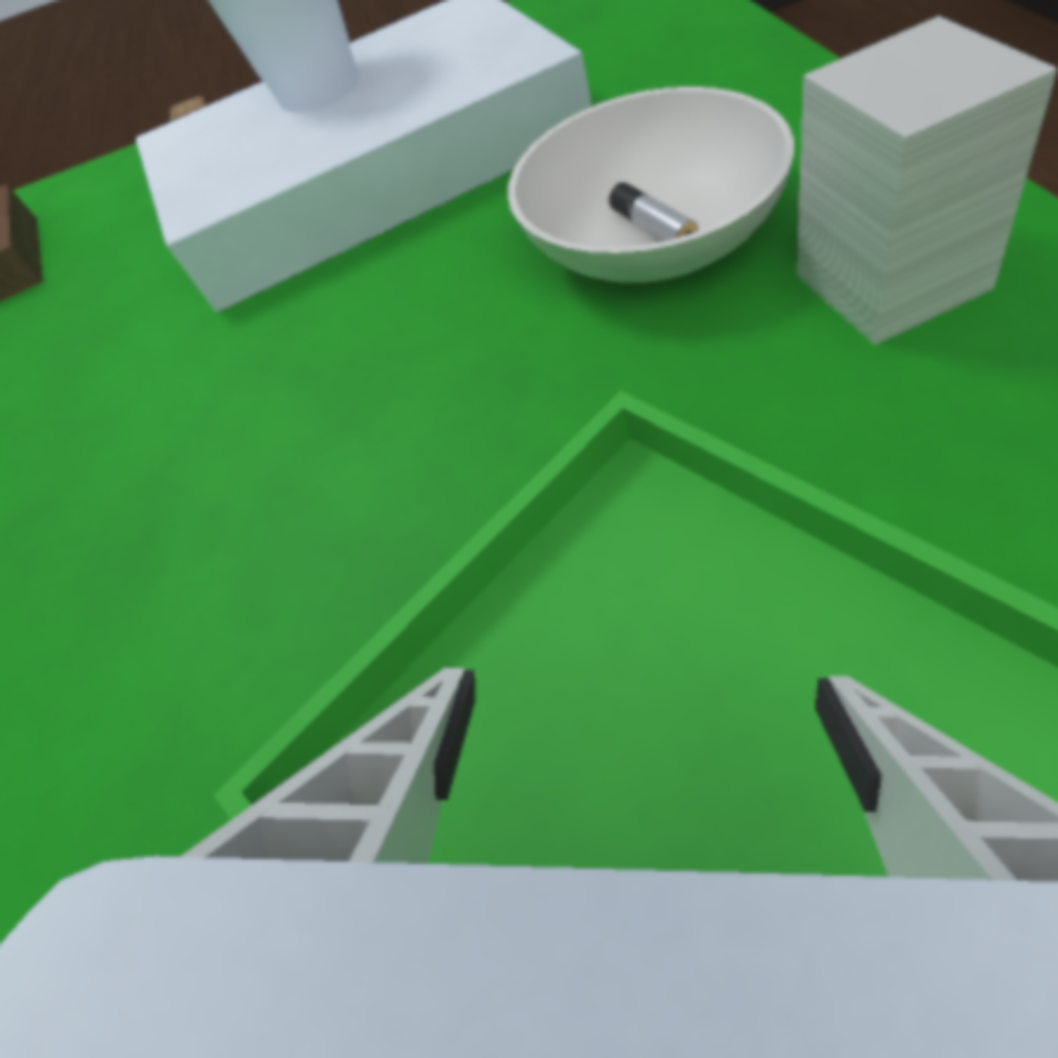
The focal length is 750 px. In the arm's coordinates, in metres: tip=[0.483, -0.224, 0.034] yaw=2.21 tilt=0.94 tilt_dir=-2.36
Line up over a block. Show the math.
Block: at (915, 173)
Where the gripper would land if it went straight down: (682, 798)
Offset right in the picture ~ 0.089 m
Offset up in the picture ~ 0.168 m
Picture right, in the arm's axes = (cos(yaw), sin(yaw)) = (cos(2.21), sin(2.21)) = (-0.597, 0.803)
Picture up, in the arm's axes = (-sin(yaw), cos(yaw)) = (-0.803, -0.597)
Move = offset right * picture right + offset up * picture up = 0.089 * (-0.597, 0.803) + 0.168 * (-0.803, -0.597) = (-0.188, -0.029) m
New position = tip + move = (0.483, -0.224) + (-0.188, -0.029) = (0.295, -0.253) m
Length of the move = sqrt((-0.188)**2 + (-0.029)**2) = 0.190 m
Already lined up (within 0.02 m)? 0.190 >= 0.02, so no
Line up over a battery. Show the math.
Battery: at (650, 213)
Where the gripper would land if it went straight down: (682, 798)
Offset right in the picture ~ 0.002 m
Offset up in the picture ~ 0.250 m
Picture right, in the arm's axes = (cos(yaw), sin(yaw)) = (cos(2.21), sin(2.21)) = (-0.597, 0.803)
Picture up, in the arm's axes = (-sin(yaw), cos(yaw)) = (-0.803, -0.597)
Move = offset right * picture right + offset up * picture up = 0.002 * (-0.597, 0.803) + 0.250 * (-0.803, -0.597) = (-0.202, -0.148) m
New position = tip + move = (0.483, -0.224) + (-0.202, -0.148) = (0.281, -0.372) m
Length of the move = sqrt((-0.202)**2 + (-0.148)**2) = 0.250 m
Already lined up (within 0.02 m)? 0.250 >= 0.02, so no
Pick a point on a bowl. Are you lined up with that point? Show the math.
Bowl: at (664, 157)
Where the gripper would land if it went straight down: (682, 798)
Offset right in the picture ~ 0.010 m (measured in the arm's xy plane; from this camera angle, the point appears left of the landing spot)
Offset up in the picture ~ 0.302 m
Picture right, in the arm's axes = (cos(yaw), sin(yaw)) = (cos(2.21), sin(2.21)) = (-0.597, 0.803)
Picture up, in the arm's axes = (-sin(yaw), cos(yaw)) = (-0.803, -0.597)
Move = offset right * picture right + offset up * picture up = 0.010 * (-0.597, 0.803) + 0.302 * (-0.803, -0.597) = (-0.248, -0.172) m
New position = tip + move = (0.483, -0.224) + (-0.248, -0.172) = (0.235, -0.396) m
Length of the move = sqrt((-0.248)**2 + (-0.172)**2) = 0.302 m
Lined up (within 0.02 m)? 0.302 >= 0.02, so no
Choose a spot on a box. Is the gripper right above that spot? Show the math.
Box: at (360, 149)
Where the gripper would land if it went straight down: (682, 798)
Offset right in the picture ~ -0.140 m
Offset up in the picture ~ 0.306 m
Picture right, in the arm's axes = (cos(yaw), sin(yaw)) = (cos(2.21), sin(2.21)) = (-0.597, 0.803)
Picture up, in the arm's axes = (-sin(yaw), cos(yaw)) = (-0.803, -0.597)
Move = offset right * picture right + offset up * picture up = -0.140 * (-0.597, 0.803) + 0.306 * (-0.803, -0.597) = (-0.162, -0.295) m
New position = tip + move = (0.483, -0.224) + (-0.162, -0.295) = (0.321, -0.519) m
Length of the move = sqrt((-0.162)**2 + (-0.295)**2) = 0.337 m
Lined up (within 0.02 m)? 0.337 >= 0.02, so no
